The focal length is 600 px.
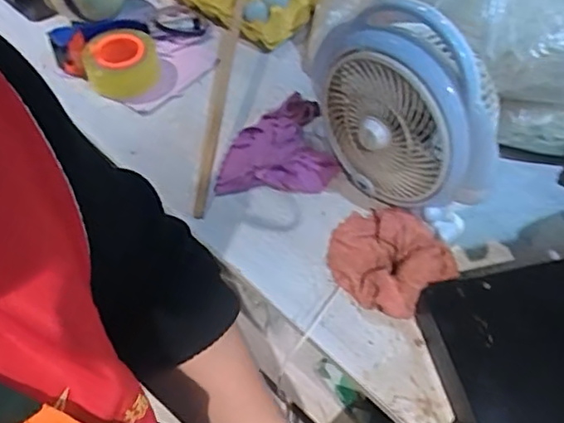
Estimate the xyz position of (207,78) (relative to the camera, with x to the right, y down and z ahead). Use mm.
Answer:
(-116, -208, 932)

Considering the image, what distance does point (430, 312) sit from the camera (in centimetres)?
63.3

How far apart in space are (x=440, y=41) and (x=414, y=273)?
9.58 inches

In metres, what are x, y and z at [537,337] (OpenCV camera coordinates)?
(0.263, 0.129, 0.614)

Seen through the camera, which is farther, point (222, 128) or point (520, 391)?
point (222, 128)

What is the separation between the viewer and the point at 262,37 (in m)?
0.955

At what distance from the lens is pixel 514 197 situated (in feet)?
2.522

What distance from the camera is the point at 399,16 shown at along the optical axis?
0.619 m

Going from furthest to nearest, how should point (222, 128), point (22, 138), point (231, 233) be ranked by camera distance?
point (222, 128), point (231, 233), point (22, 138)

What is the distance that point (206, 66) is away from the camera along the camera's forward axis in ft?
3.090

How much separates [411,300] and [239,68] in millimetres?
491

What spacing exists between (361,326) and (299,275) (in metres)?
0.094

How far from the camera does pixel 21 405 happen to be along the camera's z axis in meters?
0.213

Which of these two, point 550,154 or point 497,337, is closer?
point 497,337

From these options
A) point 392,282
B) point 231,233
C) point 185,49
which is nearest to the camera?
point 392,282

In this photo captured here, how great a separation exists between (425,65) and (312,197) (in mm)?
231

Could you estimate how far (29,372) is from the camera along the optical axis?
8.76 inches

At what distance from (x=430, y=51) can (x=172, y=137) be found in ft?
1.297

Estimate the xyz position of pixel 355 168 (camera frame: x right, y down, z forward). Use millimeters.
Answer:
(92, -53, 747)

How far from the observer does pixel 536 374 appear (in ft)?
1.928

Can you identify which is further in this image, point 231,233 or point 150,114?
point 150,114

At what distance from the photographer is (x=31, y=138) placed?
0.207 m

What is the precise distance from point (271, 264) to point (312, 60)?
1.170ft
